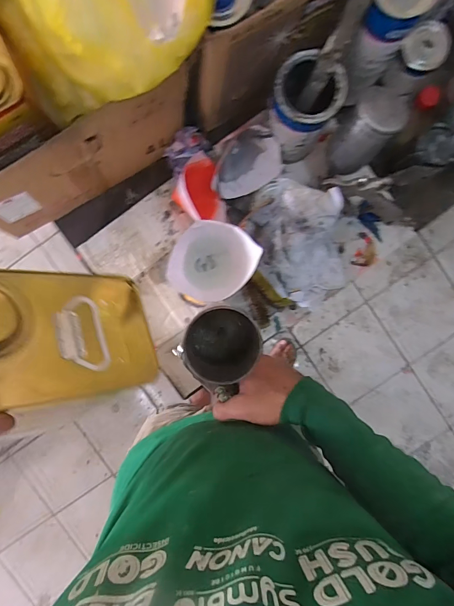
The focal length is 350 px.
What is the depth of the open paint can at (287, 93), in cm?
57.3
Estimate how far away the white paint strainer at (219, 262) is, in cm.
53.8
